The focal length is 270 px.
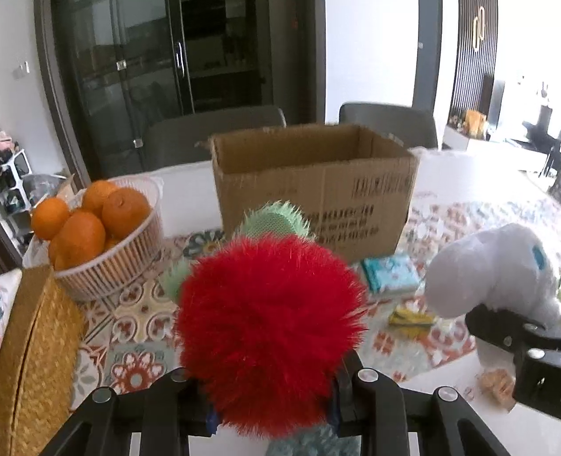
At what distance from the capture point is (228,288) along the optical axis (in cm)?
7.3

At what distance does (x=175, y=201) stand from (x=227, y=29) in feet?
10.143

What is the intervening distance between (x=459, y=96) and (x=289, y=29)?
6.699 ft

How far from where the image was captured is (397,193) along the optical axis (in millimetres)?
298

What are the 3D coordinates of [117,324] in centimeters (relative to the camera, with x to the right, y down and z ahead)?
(-20.9, 11.8, 28.5)

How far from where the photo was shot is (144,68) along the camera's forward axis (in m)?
1.162

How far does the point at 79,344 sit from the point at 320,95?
1489 mm

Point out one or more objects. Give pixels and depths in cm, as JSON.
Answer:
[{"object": "red pompom", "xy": [270, 332], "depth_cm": 7.0}, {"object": "cardboard box", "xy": [314, 186], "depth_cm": 26.7}, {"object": "orange basket", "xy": [111, 243], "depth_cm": 30.4}]

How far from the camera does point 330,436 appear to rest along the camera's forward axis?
166 mm

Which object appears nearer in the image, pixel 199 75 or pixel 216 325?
pixel 216 325

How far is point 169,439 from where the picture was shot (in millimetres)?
46

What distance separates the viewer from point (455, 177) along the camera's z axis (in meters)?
0.592

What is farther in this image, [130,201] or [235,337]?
[130,201]

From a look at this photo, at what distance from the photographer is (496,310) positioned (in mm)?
95

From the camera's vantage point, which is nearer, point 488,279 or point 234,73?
point 488,279

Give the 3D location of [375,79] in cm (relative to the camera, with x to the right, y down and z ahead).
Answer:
(54.7, -87.1, 133.2)

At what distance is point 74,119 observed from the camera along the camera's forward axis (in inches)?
46.31

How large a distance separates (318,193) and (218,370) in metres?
0.224
